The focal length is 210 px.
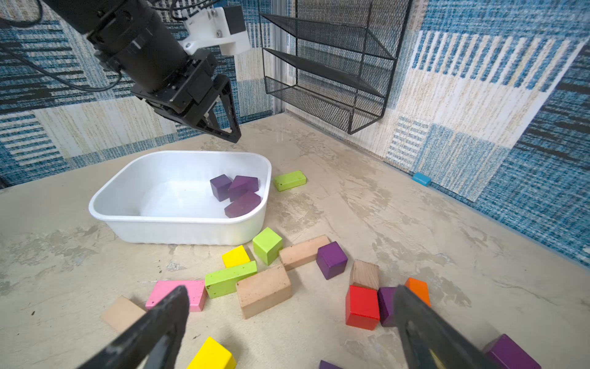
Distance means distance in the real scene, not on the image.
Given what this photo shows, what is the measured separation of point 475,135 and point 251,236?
1.424 ft

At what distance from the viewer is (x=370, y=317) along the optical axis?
21.8 cm

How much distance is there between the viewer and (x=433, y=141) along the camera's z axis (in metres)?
0.44

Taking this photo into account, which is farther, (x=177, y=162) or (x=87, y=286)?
(x=177, y=162)

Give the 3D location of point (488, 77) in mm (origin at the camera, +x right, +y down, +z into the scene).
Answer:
(329, -164, 346)

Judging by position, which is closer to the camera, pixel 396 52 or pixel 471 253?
pixel 471 253

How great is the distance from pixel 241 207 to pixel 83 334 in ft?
0.73

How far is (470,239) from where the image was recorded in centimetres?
33.2

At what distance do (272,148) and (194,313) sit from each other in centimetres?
38.3

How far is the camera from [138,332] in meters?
0.07

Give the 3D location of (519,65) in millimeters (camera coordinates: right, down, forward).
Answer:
(346, -167, 314)

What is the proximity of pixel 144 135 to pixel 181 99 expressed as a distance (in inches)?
19.58

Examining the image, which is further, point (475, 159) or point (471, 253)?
point (475, 159)

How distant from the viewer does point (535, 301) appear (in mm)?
261

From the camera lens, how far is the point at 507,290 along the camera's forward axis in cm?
27.1

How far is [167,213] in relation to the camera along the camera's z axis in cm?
36.0

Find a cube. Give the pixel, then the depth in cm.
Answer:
(332, 260), 26.6 cm

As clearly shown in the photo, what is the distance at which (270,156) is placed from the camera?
1.689ft
